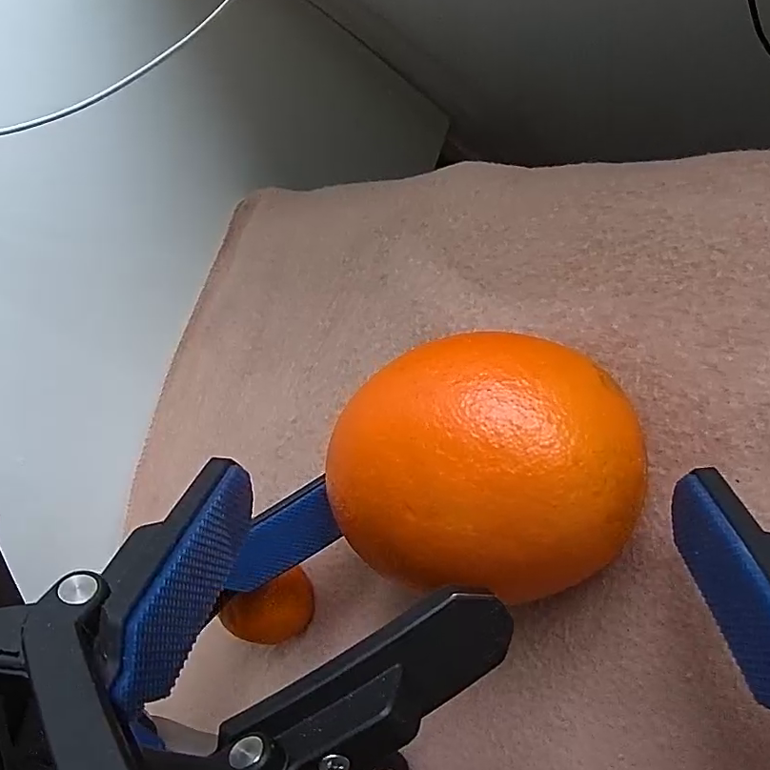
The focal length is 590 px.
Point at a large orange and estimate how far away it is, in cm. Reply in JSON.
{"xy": [487, 459], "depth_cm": 10.3}
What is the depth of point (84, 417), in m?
0.26
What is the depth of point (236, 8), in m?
0.31
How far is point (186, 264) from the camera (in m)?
0.31
